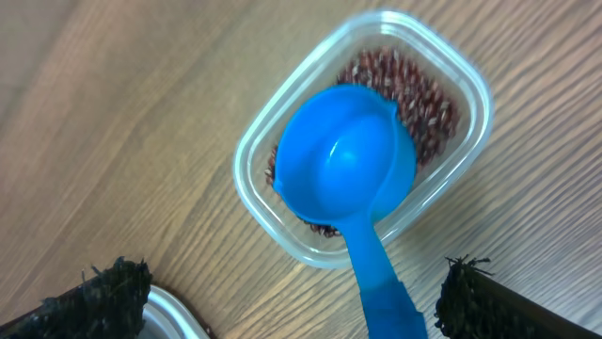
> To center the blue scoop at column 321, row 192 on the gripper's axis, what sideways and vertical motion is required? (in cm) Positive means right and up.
(1.4, -2.7)
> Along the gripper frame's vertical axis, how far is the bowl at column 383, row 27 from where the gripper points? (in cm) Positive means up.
7.2
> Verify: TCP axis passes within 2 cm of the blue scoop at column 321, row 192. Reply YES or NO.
NO
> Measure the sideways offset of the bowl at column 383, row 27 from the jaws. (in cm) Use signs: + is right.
5.1
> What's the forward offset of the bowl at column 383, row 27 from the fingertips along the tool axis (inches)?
5.3
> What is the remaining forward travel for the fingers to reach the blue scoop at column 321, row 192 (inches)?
4.1
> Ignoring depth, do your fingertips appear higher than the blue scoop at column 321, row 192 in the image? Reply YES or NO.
NO
